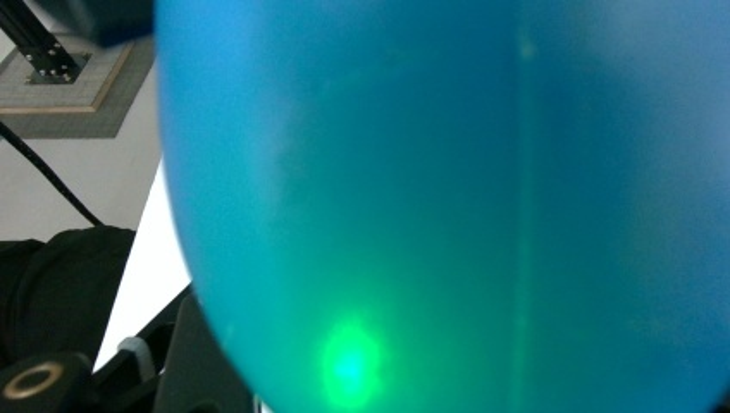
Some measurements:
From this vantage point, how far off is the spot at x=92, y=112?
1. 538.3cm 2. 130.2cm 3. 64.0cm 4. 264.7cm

2

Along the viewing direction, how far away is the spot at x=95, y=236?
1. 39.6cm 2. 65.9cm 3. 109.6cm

1

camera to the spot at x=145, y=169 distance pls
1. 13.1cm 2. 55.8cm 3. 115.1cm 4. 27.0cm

3

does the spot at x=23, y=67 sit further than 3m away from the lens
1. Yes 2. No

2

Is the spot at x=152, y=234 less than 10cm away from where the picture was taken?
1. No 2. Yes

1

